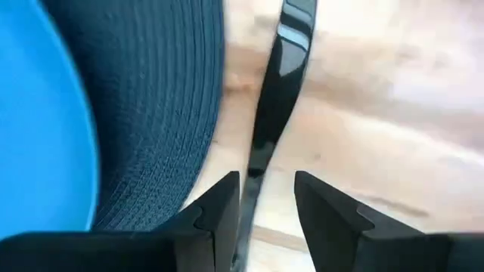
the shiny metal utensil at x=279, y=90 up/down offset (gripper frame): up 3 centimeters
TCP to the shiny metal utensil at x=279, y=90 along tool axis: 4 centimeters
